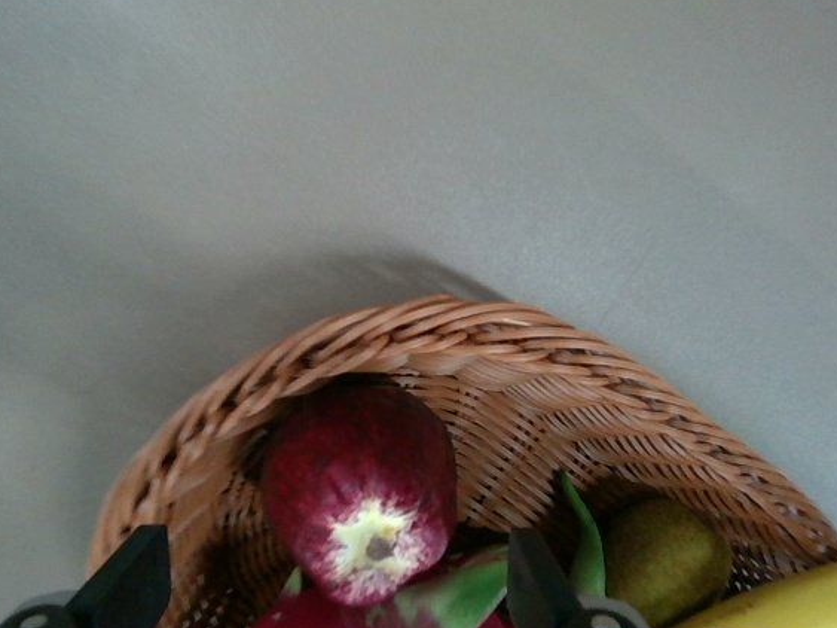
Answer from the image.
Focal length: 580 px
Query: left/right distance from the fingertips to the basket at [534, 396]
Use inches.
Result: 3.0 inches to the right, roughly.
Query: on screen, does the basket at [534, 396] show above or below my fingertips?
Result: The basket at [534, 396] appears above the fingertips in the image.
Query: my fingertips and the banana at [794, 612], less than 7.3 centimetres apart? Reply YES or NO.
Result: NO
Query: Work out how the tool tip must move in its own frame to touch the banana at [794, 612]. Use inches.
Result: It's 6.7 inches to the right, 1.8 inches down and 2.0 inches forward in the gripper's frame.
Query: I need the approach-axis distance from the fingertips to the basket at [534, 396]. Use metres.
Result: Approximately 0.075 metres.
